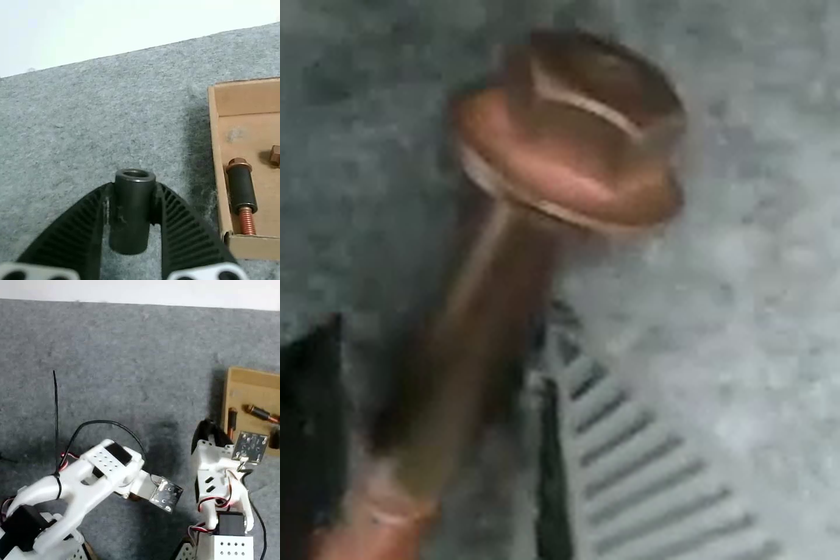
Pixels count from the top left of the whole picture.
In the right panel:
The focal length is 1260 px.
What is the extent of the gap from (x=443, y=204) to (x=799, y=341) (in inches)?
1.41

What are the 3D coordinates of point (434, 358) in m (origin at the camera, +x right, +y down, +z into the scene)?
(-0.012, 0.007, 0.116)

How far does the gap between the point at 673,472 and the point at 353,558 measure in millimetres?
39

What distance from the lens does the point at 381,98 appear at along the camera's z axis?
0.112m

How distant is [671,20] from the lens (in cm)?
10.7

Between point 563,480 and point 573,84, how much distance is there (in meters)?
0.032

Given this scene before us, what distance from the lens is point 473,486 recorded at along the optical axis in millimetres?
132

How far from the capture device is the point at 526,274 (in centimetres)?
11.0

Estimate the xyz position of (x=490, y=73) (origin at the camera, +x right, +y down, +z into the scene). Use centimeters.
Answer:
(-0.6, -1.8, 11.1)

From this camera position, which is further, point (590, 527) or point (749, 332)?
point (749, 332)

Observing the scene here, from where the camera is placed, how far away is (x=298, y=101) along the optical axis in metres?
0.112

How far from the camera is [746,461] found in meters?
0.130

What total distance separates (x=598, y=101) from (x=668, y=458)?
0.030m

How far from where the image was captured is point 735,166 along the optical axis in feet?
0.375

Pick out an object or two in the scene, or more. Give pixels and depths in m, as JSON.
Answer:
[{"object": "copper flange bolt", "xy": [570, 132], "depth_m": 0.097}]

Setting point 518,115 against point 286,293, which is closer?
point 518,115

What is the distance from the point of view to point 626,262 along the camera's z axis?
0.119m
